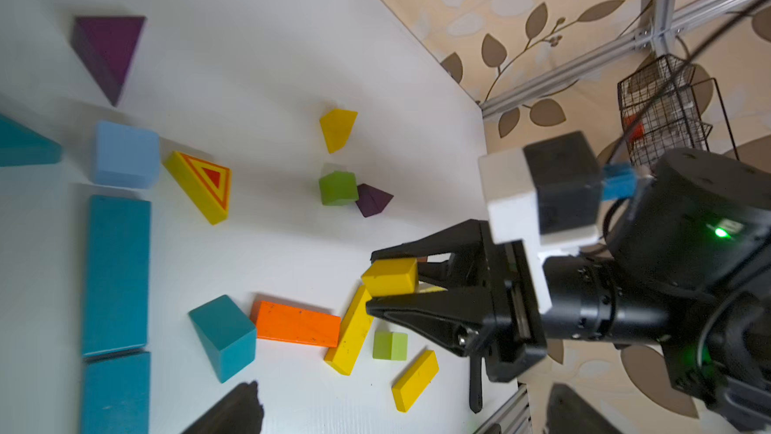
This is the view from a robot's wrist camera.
Prompt: How far does the pale blue cube at (128, 163) lie from the point of view of this shot, in centimeters? Return JSON.
Response: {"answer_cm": 18.3}

Prompt: How far does the orange bar at (283, 324) lie from the point of view of this shot, in centimeters? Return JSON.
Response: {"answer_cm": 26.0}

Prompt: Determine the lateral and vertical displacement of the end effector required to align it with the pale blue cube at (128, 163) in the end effector's frame. In centimeters, please. Return JSON. Positive means right and up.
Response: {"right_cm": -17.2, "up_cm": 4.2}

Prompt: lateral delta fingertips to the orange bar at (283, 324)
In centimeters, please. Return JSON. Count right as positive.
Response: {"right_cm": -10.7}

